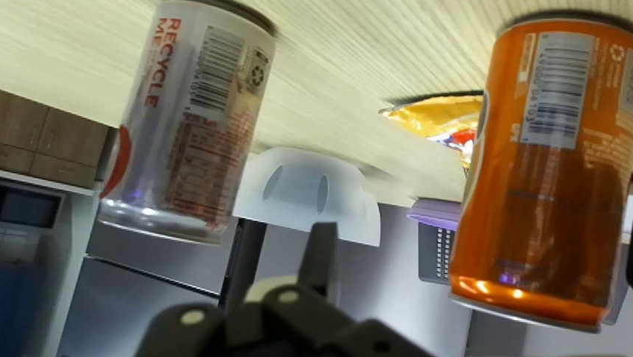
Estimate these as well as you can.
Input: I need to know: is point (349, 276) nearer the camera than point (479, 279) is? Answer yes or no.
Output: No.
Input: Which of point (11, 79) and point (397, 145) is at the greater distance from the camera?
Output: point (11, 79)
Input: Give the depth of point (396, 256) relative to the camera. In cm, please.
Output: 178.8
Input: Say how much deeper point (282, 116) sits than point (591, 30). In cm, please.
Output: 26.5
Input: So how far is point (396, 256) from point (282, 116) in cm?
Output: 143.3
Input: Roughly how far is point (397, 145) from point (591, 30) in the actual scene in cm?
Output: 26.0
